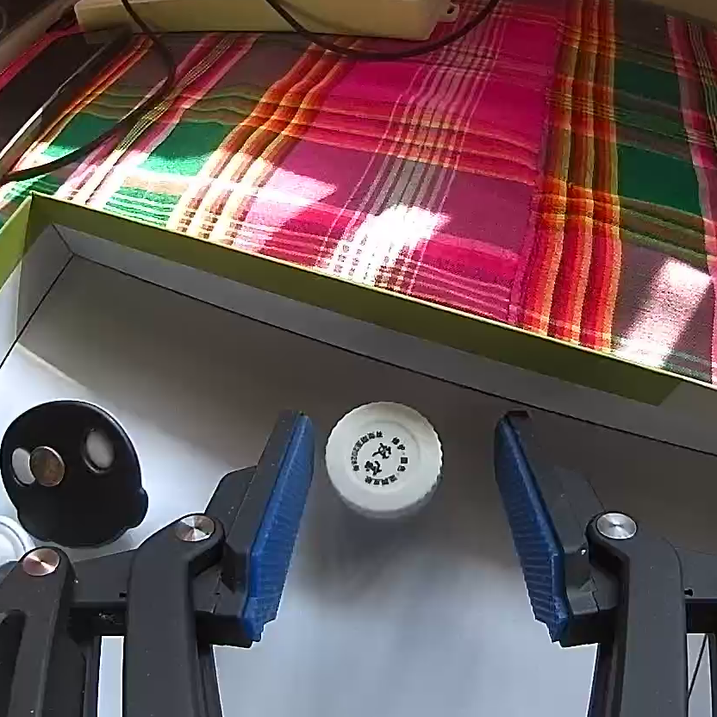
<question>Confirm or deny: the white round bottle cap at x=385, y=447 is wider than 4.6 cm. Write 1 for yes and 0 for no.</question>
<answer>0</answer>
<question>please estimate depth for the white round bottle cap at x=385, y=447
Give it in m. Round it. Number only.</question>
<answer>0.12</answer>
